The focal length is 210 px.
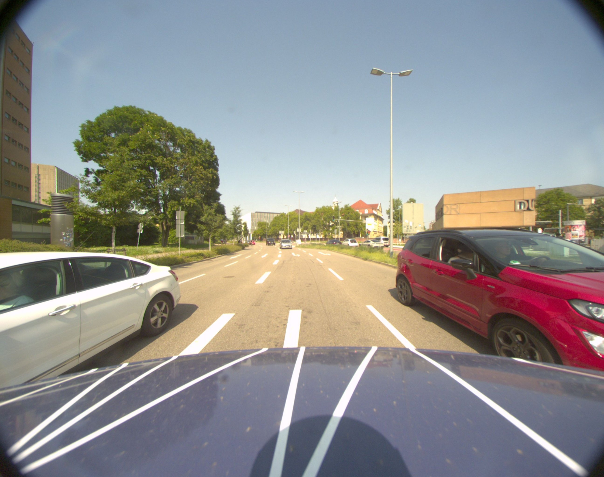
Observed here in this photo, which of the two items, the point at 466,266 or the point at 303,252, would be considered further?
the point at 303,252

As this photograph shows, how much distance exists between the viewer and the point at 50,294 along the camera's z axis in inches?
87.9

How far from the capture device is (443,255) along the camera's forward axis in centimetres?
361

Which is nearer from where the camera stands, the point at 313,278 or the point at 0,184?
the point at 313,278

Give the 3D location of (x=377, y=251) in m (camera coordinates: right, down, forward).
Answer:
(5.97, 0.85, 17.02)

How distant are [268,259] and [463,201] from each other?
27.6m

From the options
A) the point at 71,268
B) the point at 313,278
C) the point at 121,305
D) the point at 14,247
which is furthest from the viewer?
the point at 14,247

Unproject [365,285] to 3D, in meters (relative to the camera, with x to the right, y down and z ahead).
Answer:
(2.12, 1.54, 7.28)

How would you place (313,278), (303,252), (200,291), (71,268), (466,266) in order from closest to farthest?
(71,268) → (466,266) → (200,291) → (313,278) → (303,252)

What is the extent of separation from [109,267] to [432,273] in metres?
5.04

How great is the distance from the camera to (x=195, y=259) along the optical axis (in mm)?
16454

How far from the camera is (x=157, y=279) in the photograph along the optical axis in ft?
12.6

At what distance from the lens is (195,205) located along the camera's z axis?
85.9 ft

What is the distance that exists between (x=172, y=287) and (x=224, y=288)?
346cm

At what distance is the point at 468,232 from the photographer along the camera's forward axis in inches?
1227

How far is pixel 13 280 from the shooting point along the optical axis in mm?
2032

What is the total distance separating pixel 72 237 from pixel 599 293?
20.7 metres

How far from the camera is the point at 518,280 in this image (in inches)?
94.8

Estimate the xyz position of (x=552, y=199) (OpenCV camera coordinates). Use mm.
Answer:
(93726, -15415, 79728)

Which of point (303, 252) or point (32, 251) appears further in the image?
point (303, 252)

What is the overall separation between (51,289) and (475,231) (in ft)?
131

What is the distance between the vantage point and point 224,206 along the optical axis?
1358 inches

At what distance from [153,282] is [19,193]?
5717 cm
